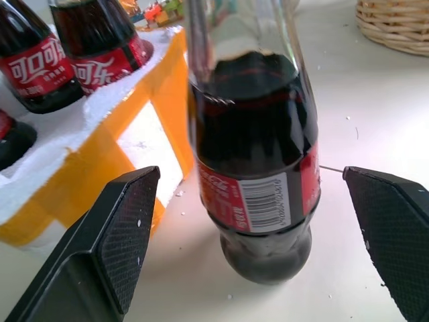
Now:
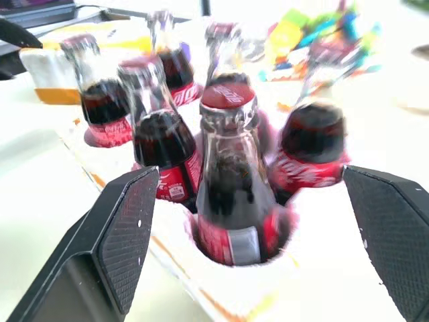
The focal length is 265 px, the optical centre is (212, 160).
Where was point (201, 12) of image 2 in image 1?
out of view
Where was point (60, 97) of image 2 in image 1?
out of view
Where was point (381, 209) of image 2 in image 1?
on the gripper
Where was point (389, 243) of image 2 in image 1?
on the gripper
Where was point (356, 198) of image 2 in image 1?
on the gripper
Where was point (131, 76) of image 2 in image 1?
out of view
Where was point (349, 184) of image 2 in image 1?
on the gripper
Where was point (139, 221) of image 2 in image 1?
on the gripper
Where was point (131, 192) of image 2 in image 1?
on the gripper
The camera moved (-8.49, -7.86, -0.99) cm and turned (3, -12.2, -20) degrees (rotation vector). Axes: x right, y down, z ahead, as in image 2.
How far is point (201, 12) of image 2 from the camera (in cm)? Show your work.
Match in image 1: out of view, so can't triangulate
Estimated depth ≈ 98.6 cm
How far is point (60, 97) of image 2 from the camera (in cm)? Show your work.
Match in image 1: out of view, so can't triangulate
Estimated depth ≈ 50.5 cm
